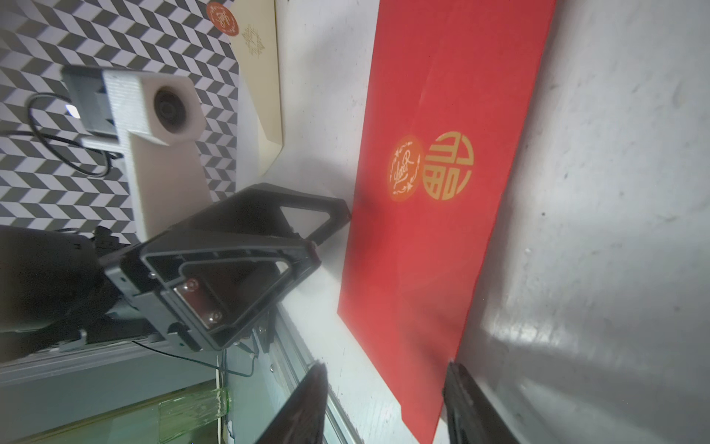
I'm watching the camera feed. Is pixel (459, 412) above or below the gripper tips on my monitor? Below.
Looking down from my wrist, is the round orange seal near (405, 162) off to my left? No.
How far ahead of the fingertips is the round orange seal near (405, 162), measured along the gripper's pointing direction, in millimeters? 64 mm.
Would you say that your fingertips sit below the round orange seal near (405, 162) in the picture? Yes.
